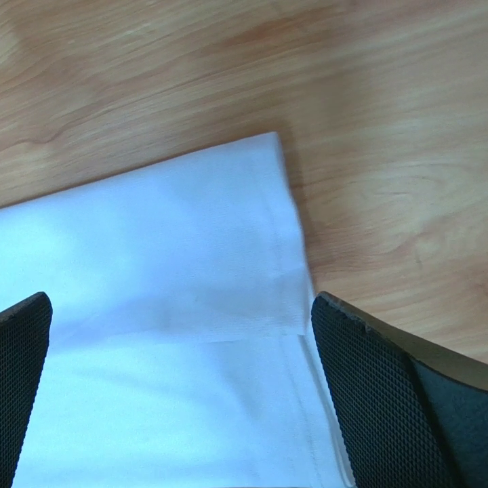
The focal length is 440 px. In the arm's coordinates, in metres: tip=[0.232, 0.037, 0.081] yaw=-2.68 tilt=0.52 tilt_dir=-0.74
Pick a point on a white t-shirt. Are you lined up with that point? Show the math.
White t-shirt: pixel (165, 265)
Where the gripper would land: (215, 221)
Offset right in the image ≈ -0.027 m
Offset up in the image ≈ -0.027 m
Image right, in the arm's axes = (cos(yaw), sin(yaw)) = (cos(-2.68), sin(-2.68)) = (-0.895, -0.445)
Image up, in the arm's axes = (-sin(yaw), cos(yaw)) = (0.445, -0.895)
Move = offset right * image right + offset up * image up = -0.027 * (-0.895, -0.445) + (-0.027) * (0.445, -0.895) = (0.012, 0.036) m
New position = tip + move = (0.232, 0.037) + (0.012, 0.036) = (0.244, 0.073) m
Distance to move = sqrt(0.012^2 + 0.036^2) = 0.038 m
Lined up (within 0.02 m)? 0.038 >= 0.02, so no
